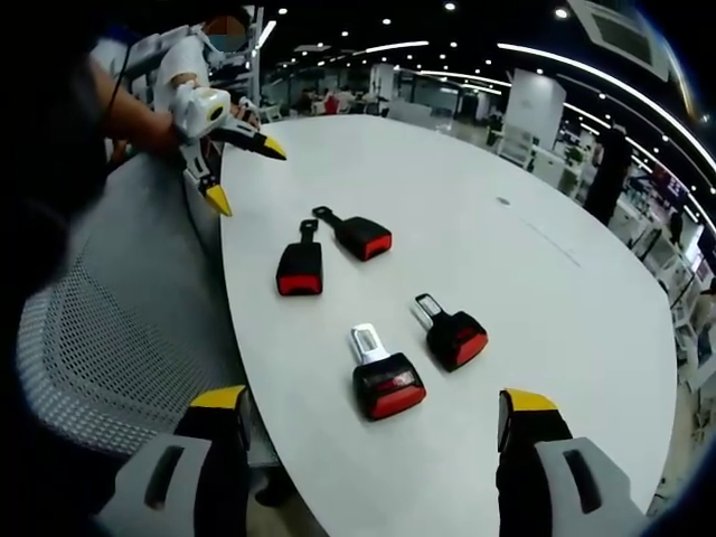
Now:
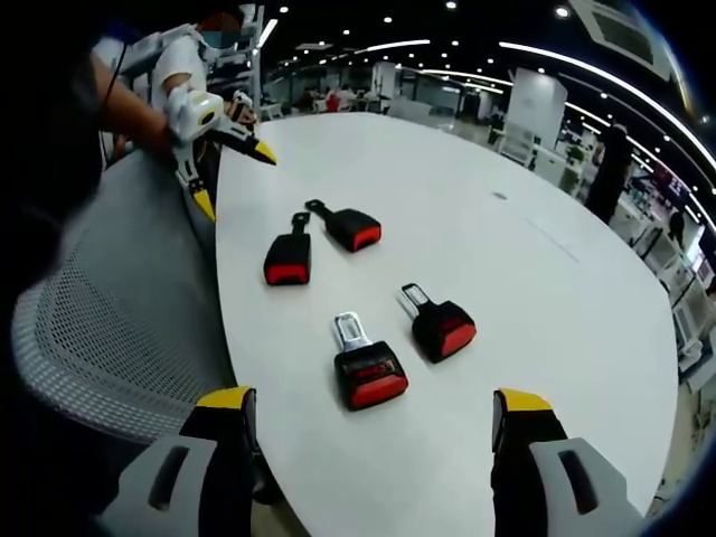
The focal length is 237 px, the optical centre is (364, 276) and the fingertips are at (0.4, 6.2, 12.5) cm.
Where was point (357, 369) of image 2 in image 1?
[377, 382]
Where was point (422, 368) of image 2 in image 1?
[437, 377]
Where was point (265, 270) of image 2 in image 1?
[277, 280]
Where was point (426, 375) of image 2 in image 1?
[442, 384]
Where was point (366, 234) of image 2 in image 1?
[377, 243]
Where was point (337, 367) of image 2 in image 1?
[356, 380]
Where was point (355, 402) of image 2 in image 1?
[375, 413]
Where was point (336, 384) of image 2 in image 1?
[354, 395]
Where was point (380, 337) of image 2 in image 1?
[397, 348]
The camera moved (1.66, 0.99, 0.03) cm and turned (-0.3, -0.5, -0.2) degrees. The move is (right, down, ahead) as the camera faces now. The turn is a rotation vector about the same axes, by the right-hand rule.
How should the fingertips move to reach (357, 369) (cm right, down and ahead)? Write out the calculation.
Same point in image 1: (377, 382)
Lens distortion: small
With the camera's turn undone = (377, 382) rotated by (0.3, 0.5, 0.2) degrees = (379, 381)
Parallax in x = 379 - 357 = 22 px
Pixels from centre = 379 - 364 = 15 px
Depth = (focal length * move right - pixels from centre * move ahead) / parallax = (237 * 1.66 - 15 * 0.03) / 22 = (393.42 - 0.45) / 22 = 392.97 / 22 = 17.9 cm
Right of the camera ~ -0.5 cm
Down from the camera ~ 7.4 cm
From the fingertips = (right, down, depth) - fingertips = (-0.5, 7.4, 17.9) - (0.4, 6.2, 12.5) = (-0.9, 1.2, 5.4) cm
Would the fingertips close on that exact spot? no
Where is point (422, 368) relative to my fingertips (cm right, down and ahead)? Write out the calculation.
Same point in image 1: (437, 377)
Lens distortion: too large to triangulate
Depth ~ 20.1 cm
Right of the camera ~ 5.3 cm
Down from the camera ~ 8.4 cm
From the fingertips = (right, down, depth) - fingertips = (5.3, 8.4, 20.1) - (0.4, 6.2, 12.5) = (4.9, 2.2, 7.6) cm
Would the fingertips close on that exact spot? no
